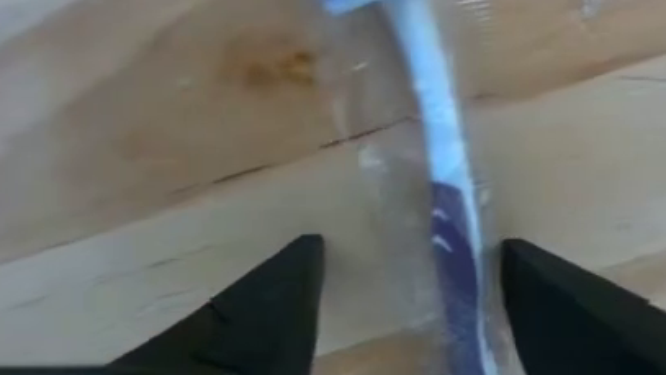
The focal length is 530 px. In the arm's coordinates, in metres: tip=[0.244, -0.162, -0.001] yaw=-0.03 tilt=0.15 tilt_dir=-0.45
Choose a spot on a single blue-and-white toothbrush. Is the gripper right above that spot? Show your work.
Single blue-and-white toothbrush: at (447, 161)
Spot straight below the gripper: (412, 257)
Offset right in the image ~ 0.005 m
Offset up in the image ~ 0.024 m
Image right, in the arm's axes = (cos(yaw), sin(yaw)) = (cos(-0.03), sin(-0.03)) = (1.000, -0.030)
Image up, in the arm's axes = (-sin(yaw), cos(yaw)) = (0.030, 1.000)
Move = offset right * image right + offset up * image up = 0.005 * (1.000, -0.030) + 0.024 * (0.030, 1.000) = (0.006, 0.024) m
Target = tip + move = (0.244, -0.162) + (0.006, 0.024) = (0.250, -0.138) m
Length of the move = sqrt(0.006**2 + 0.024**2) = 0.025 m
Lined up (within 0.02 m)? 0.025 >= 0.02, so no
